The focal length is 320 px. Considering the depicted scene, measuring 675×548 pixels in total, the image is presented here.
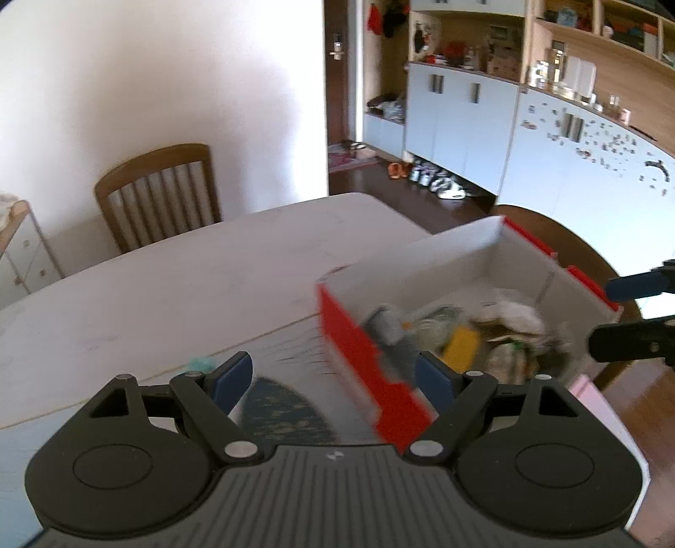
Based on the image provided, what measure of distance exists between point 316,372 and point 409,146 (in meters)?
2.553

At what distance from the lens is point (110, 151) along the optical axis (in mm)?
853

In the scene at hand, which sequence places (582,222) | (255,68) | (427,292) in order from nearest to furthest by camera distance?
(427,292) → (255,68) → (582,222)

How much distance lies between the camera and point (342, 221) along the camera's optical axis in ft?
1.851

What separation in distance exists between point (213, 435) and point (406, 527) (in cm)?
4.8

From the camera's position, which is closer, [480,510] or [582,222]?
[480,510]

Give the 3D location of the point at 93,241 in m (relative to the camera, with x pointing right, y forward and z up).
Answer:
(-0.970, 0.987, 0.160)

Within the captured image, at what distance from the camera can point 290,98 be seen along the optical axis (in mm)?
1107

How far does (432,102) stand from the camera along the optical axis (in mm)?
2027

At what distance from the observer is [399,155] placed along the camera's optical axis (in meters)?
2.626

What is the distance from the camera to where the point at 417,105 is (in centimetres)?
217.3

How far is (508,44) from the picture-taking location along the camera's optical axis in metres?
1.485

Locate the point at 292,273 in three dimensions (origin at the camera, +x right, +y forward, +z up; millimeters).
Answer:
(-62, 460, 11)

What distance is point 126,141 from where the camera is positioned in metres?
0.868

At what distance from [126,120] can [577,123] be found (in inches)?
82.55

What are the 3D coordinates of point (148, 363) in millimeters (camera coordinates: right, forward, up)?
(-233, 337, -102)

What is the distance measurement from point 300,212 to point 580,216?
5.591 ft

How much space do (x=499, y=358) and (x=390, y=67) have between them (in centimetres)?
319.3

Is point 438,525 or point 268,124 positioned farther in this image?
point 268,124

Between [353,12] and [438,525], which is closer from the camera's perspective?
[438,525]

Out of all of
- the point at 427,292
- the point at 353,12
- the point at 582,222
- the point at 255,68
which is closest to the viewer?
the point at 427,292

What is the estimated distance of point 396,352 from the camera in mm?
288

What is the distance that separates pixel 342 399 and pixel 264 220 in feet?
1.232
